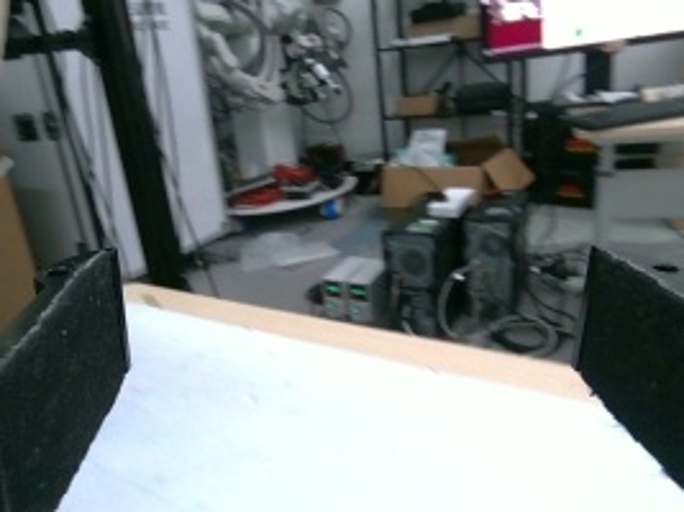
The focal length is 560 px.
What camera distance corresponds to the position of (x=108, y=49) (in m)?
1.303

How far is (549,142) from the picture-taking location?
2.747m

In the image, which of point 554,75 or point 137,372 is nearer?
point 137,372

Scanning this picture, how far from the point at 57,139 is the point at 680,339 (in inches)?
87.54

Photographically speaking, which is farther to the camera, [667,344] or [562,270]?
[562,270]

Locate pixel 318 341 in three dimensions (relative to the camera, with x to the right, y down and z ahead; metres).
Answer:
(-0.024, 0.084, 0.549)

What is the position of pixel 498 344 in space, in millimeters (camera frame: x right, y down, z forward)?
(464, 266, 1723)

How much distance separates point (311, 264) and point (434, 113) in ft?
4.159

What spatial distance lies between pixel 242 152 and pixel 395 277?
174.6cm

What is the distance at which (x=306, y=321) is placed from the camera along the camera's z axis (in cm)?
59.7

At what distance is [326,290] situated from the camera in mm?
1938

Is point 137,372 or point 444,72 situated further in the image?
point 444,72

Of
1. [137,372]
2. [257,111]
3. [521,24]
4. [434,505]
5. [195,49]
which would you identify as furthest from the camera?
[257,111]

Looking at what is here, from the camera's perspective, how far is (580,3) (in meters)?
1.542

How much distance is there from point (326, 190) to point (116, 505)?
111.86 inches

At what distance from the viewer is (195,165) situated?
2540 millimetres

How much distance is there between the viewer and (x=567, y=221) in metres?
2.716

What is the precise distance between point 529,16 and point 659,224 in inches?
53.75

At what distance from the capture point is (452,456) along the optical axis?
1.215 ft

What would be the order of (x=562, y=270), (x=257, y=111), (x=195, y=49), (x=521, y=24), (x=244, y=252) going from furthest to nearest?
(x=257, y=111)
(x=244, y=252)
(x=195, y=49)
(x=562, y=270)
(x=521, y=24)

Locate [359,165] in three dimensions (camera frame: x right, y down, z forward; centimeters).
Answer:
(10.2, -56.7, 349.5)

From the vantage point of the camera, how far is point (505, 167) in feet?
8.906

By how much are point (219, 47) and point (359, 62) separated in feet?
3.565
